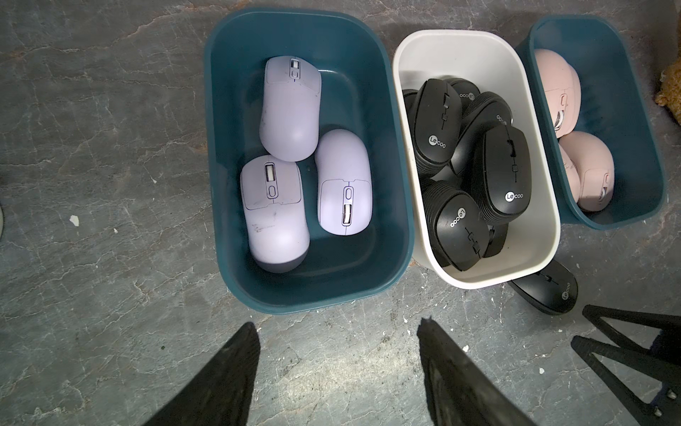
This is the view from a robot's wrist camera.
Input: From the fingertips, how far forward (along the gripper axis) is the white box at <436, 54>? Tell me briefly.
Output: Close to 255 mm.
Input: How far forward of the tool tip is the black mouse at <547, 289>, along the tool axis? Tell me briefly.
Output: About 151 mm.
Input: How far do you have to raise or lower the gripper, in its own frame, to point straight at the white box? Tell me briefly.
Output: 108 mm up in the wrist view.
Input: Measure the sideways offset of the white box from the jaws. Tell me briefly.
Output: Roughly 111 mm to the right for the white box.
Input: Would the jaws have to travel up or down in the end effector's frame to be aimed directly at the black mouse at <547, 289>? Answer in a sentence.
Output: In the tool frame, the vertical direction toward the black mouse at <547, 289> is down.
